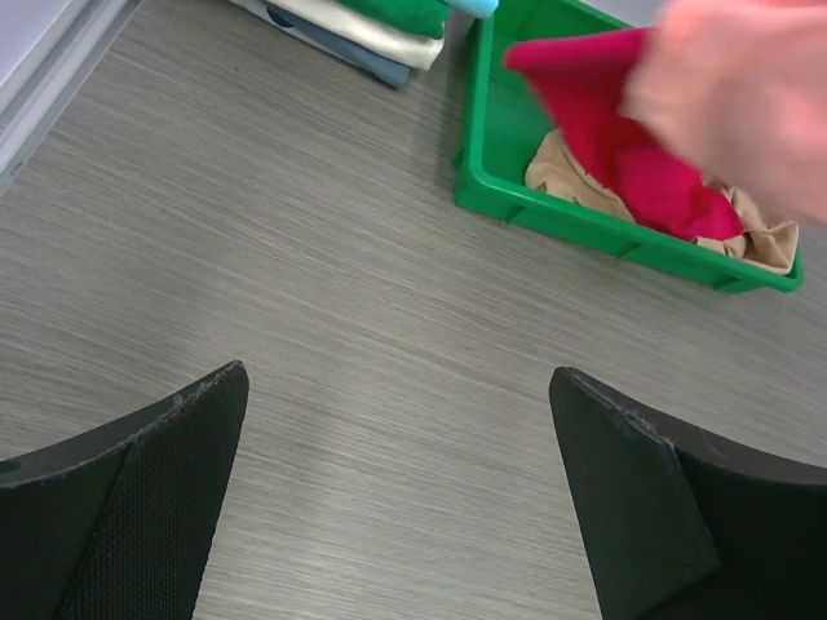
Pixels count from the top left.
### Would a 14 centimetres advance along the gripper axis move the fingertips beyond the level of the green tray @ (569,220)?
no

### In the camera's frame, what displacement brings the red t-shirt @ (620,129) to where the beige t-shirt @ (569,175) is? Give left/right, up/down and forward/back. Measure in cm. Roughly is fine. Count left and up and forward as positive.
[+2, -2, +8]

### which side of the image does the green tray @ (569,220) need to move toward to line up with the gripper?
left

